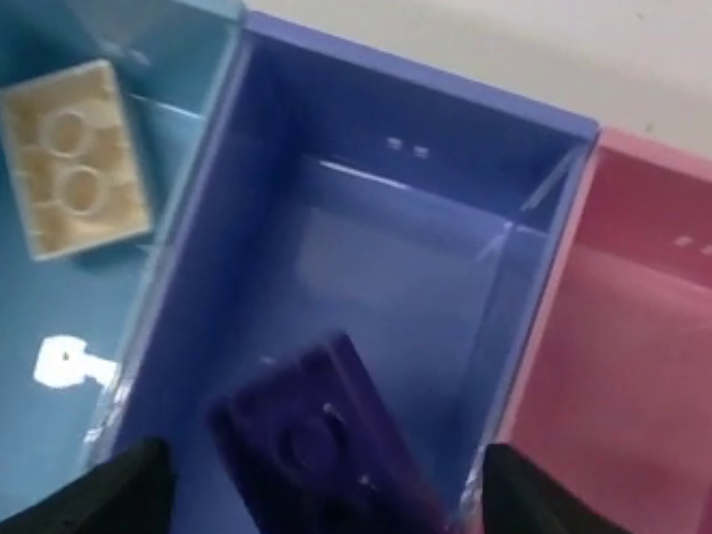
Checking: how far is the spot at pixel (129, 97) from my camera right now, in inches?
around 9.3 inches
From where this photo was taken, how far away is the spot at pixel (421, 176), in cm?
around 22.8 centimeters
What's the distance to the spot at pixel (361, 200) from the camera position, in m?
around 0.240 meters
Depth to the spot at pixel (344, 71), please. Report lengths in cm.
around 17.7 centimeters
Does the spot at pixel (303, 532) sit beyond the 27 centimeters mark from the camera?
nope
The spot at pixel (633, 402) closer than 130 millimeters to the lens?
nope
